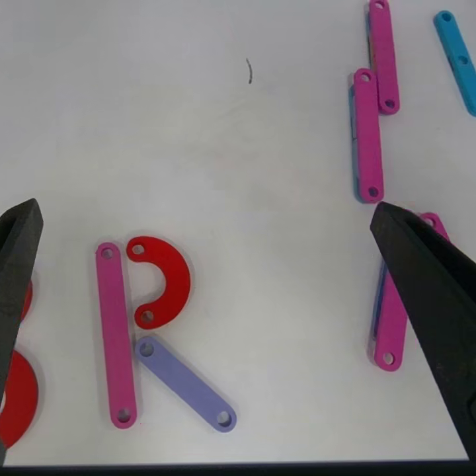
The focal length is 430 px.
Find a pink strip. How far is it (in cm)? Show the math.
Pixel: (115, 334)
Edge pixels: (107, 242), (125, 428)
Size in the image = sqrt((125 - 107)^2 + (428 - 242)^2) = 187 px
Actual size: about 13.1 cm
Depth = focal length * actual size / size in the image = 430 * 13.1 / 187 = 30.1 cm
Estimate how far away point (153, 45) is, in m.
0.387
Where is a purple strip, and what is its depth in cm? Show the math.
Pixel: (182, 383)
Edge pixels: (138, 340), (233, 427)
Size in the image = sqrt((233 - 138)^2 + (427 - 340)^2) = 129 px
Actual size: about 8.9 cm
Depth = focal length * actual size / size in the image = 430 * 8.9 / 129 = 29.7 cm
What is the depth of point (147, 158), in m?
0.352
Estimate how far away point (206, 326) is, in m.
0.315
